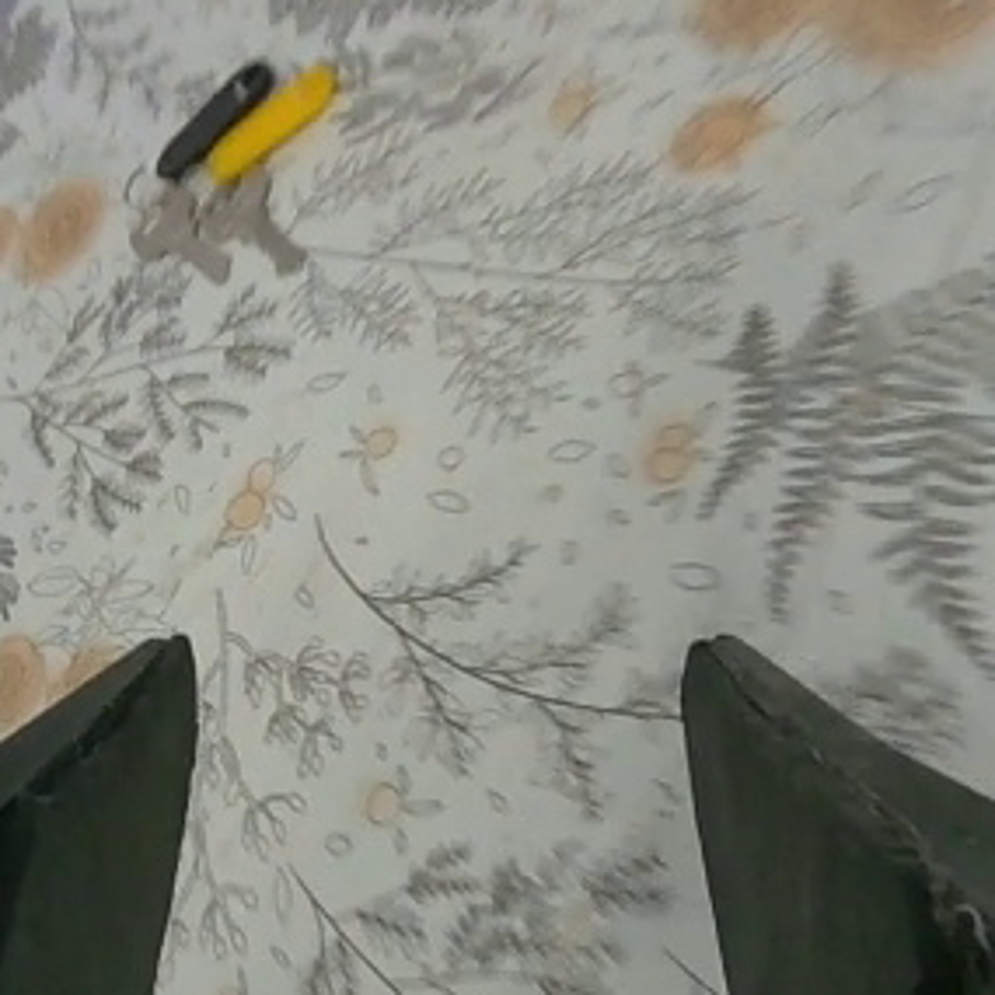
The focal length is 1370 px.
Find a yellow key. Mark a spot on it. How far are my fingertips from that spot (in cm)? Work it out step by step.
Where the fingertips would meet: pixel (442, 672), depth: about 14.9 cm
Yellow key: pixel (308, 92), depth: about 40.4 cm
Ahead = object depth - fingertip depth = 40.4 - 14.9 = 25.5 cm
Right of the fingertips: about -4.1 cm
Down from the fingertips: about -13.9 cm
Total distance = sqrt(ahead^2 + right^2 + down^2) = sqrt(25.5^2 + (-4.1)^2 + (-13.9)^2) = 29.3 cm
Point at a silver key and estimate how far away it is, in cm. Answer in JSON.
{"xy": [169, 232], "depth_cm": 41.7}
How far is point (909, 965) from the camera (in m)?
0.08
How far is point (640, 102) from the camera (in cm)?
33.3
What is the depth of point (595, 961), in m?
0.25
